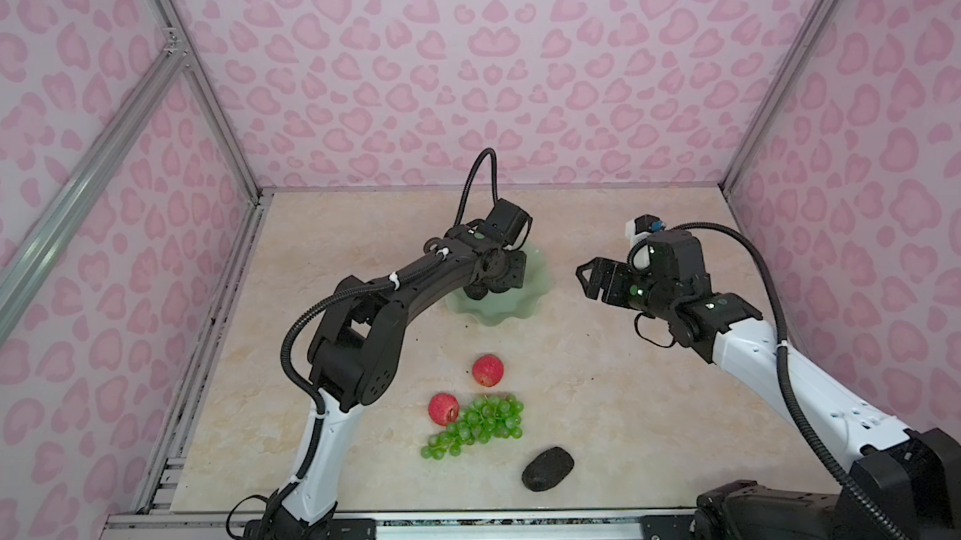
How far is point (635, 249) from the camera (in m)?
0.73
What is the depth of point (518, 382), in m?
0.92
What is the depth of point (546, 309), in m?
1.02
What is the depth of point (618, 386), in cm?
91.4
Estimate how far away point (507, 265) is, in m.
0.87
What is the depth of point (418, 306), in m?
0.62
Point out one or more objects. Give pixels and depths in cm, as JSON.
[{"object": "green grape bunch", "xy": [484, 418], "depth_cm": 82.9}]
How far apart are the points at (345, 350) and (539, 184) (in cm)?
81.2
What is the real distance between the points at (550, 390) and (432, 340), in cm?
24.3
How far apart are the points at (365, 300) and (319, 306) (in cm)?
9.7
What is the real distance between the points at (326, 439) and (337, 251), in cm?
57.5
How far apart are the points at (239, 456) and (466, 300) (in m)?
0.49
